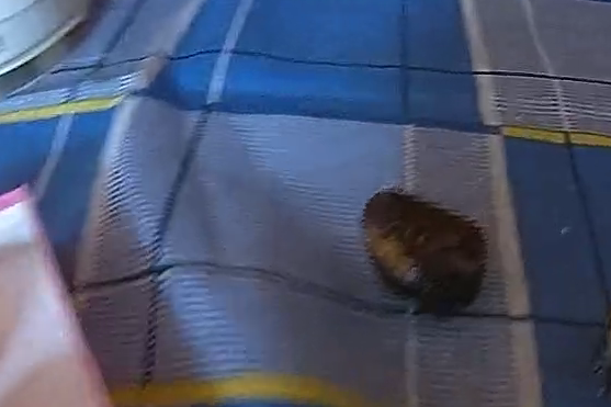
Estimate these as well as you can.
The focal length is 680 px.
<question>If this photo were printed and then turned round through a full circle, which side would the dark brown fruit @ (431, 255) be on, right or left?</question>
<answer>Right</answer>
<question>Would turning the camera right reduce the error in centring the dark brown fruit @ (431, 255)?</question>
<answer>Yes</answer>
